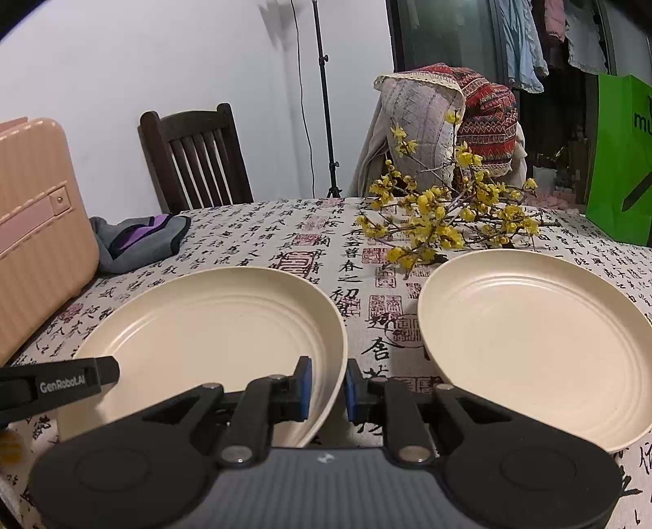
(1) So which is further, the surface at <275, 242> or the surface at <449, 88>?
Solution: The surface at <449, 88>.
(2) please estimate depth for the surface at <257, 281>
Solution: Approx. 8.8 inches.
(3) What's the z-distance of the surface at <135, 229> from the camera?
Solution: Approx. 15.4 inches.
